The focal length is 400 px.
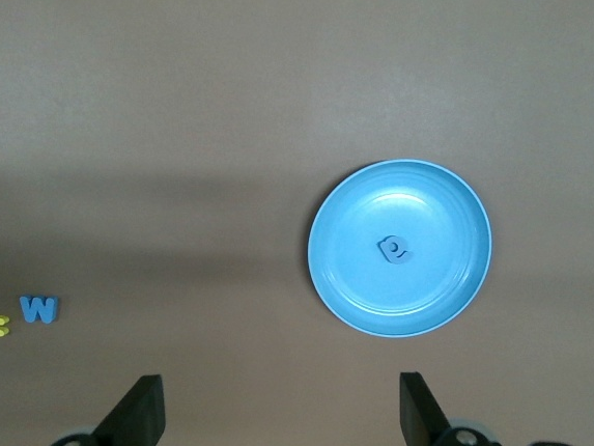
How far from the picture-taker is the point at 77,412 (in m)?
0.494

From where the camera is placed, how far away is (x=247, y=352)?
47.6 cm

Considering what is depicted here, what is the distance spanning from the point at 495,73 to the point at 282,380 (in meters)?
0.419

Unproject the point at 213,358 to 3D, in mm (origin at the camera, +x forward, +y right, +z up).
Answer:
(478, -100, -162)

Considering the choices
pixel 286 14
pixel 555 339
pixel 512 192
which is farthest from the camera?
pixel 555 339

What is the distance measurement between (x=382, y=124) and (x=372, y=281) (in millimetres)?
172

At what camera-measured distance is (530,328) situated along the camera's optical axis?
0.465 meters

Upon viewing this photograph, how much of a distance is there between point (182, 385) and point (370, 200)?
0.316 m

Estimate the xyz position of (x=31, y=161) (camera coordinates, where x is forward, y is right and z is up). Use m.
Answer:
(0.438, -0.285, 0.066)

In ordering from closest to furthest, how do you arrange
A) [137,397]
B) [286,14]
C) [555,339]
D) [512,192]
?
[137,397] < [286,14] < [512,192] < [555,339]

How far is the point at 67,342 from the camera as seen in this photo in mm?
477

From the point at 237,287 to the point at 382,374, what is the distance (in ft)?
0.670

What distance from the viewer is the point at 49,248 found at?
17.91 inches

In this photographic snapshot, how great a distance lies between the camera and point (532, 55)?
0.410 metres

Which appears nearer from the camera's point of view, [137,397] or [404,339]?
[137,397]

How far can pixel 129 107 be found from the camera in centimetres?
42.6

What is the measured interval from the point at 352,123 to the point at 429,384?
325 mm

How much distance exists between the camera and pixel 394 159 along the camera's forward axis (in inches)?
17.00

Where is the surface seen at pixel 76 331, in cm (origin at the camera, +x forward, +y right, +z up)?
(47.4, -26.0, -12.8)

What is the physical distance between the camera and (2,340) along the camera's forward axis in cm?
47.7

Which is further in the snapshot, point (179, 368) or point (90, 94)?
point (179, 368)

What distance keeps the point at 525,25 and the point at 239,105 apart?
0.304 m

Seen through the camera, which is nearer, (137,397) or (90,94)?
(137,397)
